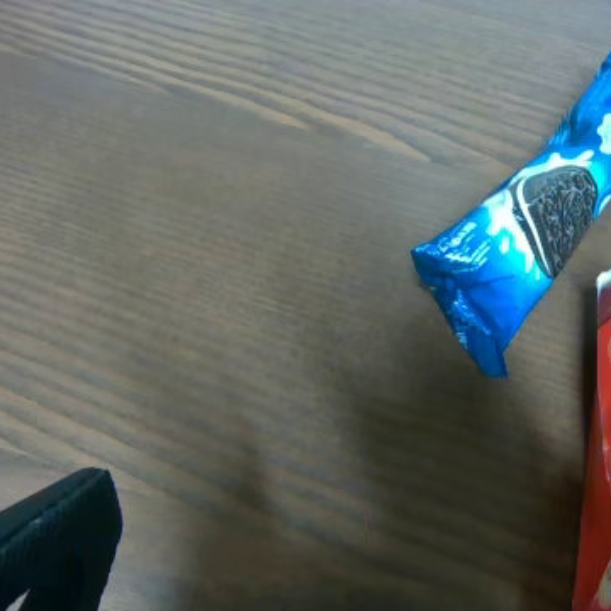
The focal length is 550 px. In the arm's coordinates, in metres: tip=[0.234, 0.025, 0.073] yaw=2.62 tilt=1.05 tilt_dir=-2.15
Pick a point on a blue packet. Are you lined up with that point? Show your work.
Blue packet: pixel (489, 263)
Where the gripper would land if it went straight down: (334, 574)
Error right in the picture ≈ 0.045 m
Error up in the picture ≈ 0.090 m
Picture right, in the arm's axes = (cos(yaw), sin(yaw)) = (cos(2.62), sin(2.62)) = (-0.867, 0.498)
Picture up, in the arm's axes = (-sin(yaw), cos(yaw)) = (-0.498, -0.867)
Move = error right · picture right + error up · picture up = 0.045 · (-0.867, 0.498) + 0.090 · (-0.498, -0.867) = (-0.084, -0.056) m
Target = tip + move = (0.234, 0.025) + (-0.084, -0.056) = (0.150, -0.031) m
Length of the move = √((-0.084)² + (-0.056)²) = 0.101 m
Lined up (within 0.02 m)? 0.101 ≥ 0.02, so no
